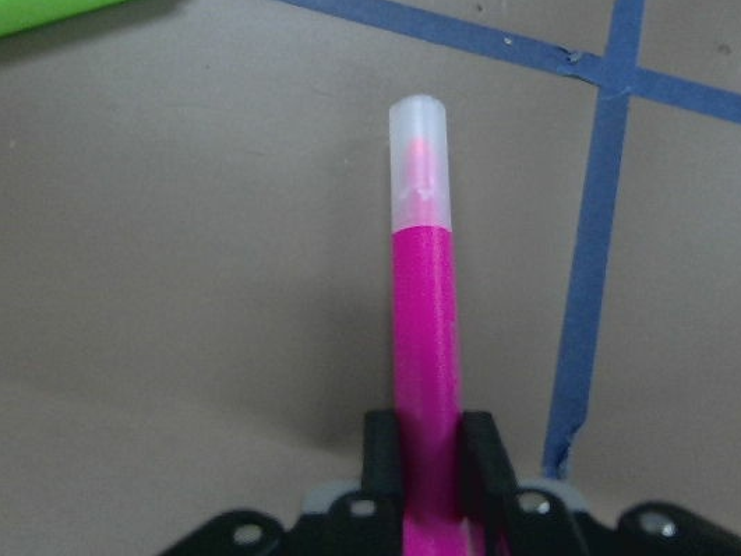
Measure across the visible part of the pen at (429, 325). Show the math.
True size ~ 1.5 cm
Endpoints: (394, 327), (455, 324)
Size in the image = sqrt((455 - 394)**2 + (327 - 324)**2) = 61 px
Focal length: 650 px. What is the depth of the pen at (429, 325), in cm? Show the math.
Depth = focal length * true size / size in the image = 650 * 1.5 / 61 = 16.0 cm
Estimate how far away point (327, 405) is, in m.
0.168
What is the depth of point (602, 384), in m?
0.176
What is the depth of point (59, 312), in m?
0.168
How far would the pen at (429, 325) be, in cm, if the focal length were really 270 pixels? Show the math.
Depth = focal length * true size / size in the image = 270 * 1.5 / 61 = 6.6 cm
